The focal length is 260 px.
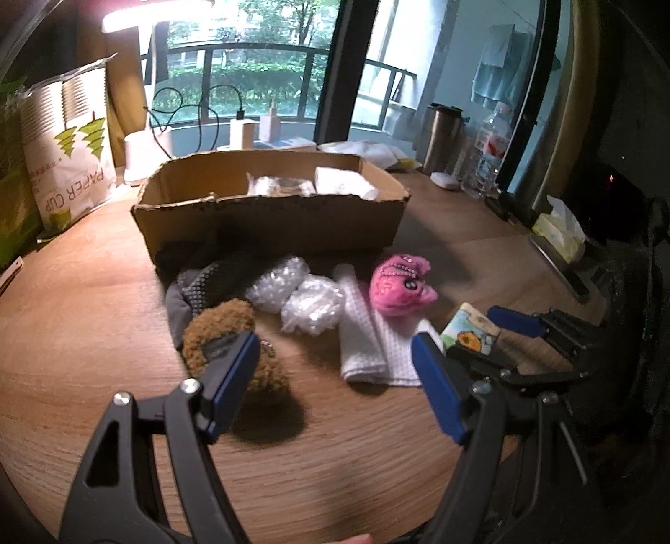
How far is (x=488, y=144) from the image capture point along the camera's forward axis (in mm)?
400

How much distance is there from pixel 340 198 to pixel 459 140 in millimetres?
446

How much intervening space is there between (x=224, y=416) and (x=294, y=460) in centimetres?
8.4

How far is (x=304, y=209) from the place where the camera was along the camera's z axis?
209mm

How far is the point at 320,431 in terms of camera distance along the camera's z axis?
0.138 metres

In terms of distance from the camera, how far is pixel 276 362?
14.9cm

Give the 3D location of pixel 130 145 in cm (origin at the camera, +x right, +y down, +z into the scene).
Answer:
(-33.8, -20.9, 29.1)

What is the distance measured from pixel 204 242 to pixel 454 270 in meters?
0.267

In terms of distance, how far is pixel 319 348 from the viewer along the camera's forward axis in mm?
184

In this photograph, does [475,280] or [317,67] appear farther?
[317,67]

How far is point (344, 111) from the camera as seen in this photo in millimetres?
543

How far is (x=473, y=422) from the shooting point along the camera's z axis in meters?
0.060

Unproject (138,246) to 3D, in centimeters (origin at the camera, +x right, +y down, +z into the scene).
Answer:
(-21.1, -2.6, 22.0)

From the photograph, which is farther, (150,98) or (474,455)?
(150,98)

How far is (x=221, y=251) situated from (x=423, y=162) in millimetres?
493

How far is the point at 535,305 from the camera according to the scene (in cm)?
26.5

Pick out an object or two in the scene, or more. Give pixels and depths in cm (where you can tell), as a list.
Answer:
- white cloth (372, 347): 17.7 cm
- cardboard box (268, 226): 21.0 cm
- paper-cup bag (67, 154)
- tissue pack (470, 330): 18.5 cm
- pink plush (401, 285): 19.6 cm
- brown plush (226, 334): 14.3 cm

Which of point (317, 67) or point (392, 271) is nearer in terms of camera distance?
point (392, 271)
